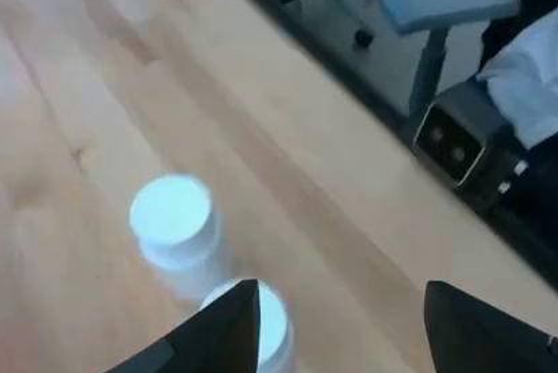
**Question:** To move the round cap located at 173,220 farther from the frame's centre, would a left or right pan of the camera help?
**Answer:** right

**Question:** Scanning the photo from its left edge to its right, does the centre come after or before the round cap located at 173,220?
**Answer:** after

